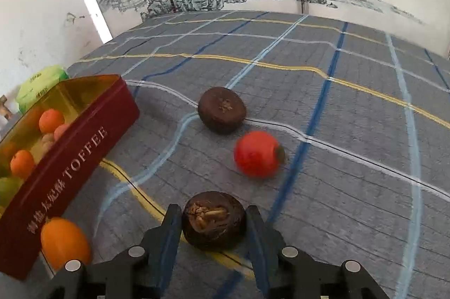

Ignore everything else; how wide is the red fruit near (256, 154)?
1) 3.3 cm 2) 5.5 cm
1)
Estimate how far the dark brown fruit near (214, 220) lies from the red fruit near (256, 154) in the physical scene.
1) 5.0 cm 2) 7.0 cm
1)
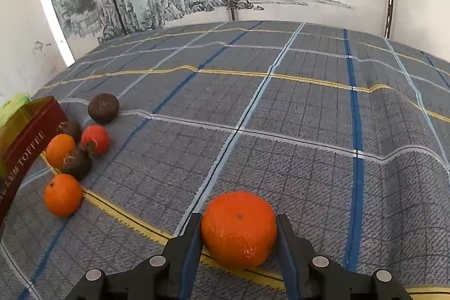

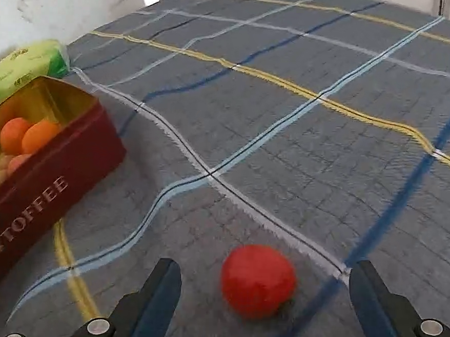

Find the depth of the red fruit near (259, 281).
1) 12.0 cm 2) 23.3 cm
1)
